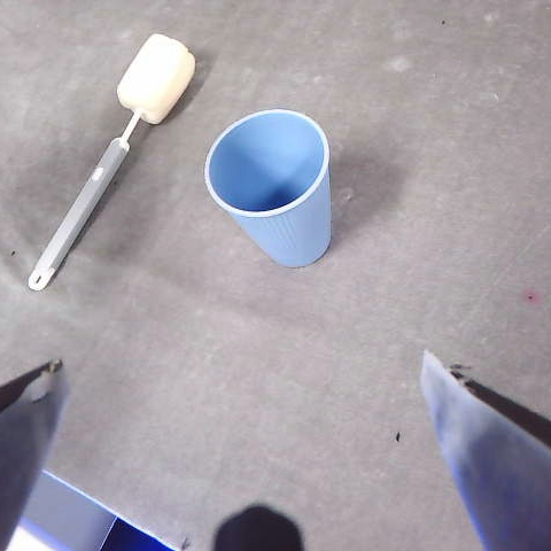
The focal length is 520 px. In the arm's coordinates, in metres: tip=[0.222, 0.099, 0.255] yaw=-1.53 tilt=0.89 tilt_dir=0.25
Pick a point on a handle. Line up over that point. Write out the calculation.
Handle: pixel (117, 149)
Where the gripper would land: (337, 486)
Gap right in the image ≈ -0.191 m
Gap up in the image ≈ 0.308 m
Image right, in the arm's axes = (cos(yaw), sin(yaw)) = (cos(-1.53), sin(-1.53)) = (0.041, -0.999)
Image up, in the arm's axes = (-sin(yaw), cos(yaw)) = (0.999, 0.041)
Move = gap right × image right + gap up × image up = -0.191 × (0.041, -0.999) + 0.308 × (0.999, 0.041) = (0.300, 0.203) m
New position = tip + move = (0.222, 0.099) + (0.300, 0.203) = (0.522, 0.302) m
Distance to move = √(0.300² + 0.203²) = 0.362 m
Already lined up (within 0.02 m)? 0.362 ≥ 0.02, so no
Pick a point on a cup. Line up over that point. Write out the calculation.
Cup: pixel (268, 177)
Where the gripper would land: (337, 486)
Gap right in the image ≈ -0.032 m
Gap up in the image ≈ 0.216 m
Image right, in the arm's axes = (cos(yaw), sin(yaw)) = (cos(-1.53), sin(-1.53)) = (0.041, -0.999)
Image up, in the arm's axes = (-sin(yaw), cos(yaw)) = (0.999, 0.041)
Move = gap right × image right + gap up × image up = -0.032 × (0.041, -0.999) + 0.216 × (0.999, 0.041) = (0.214, 0.041) m
New position = tip + move = (0.222, 0.099) + (0.214, 0.041) = (0.436, 0.140) m
Distance to move = √(0.214² + 0.041²) = 0.218 m
Already lined up (within 0.02 m)? 0.218 ≥ 0.02, so no
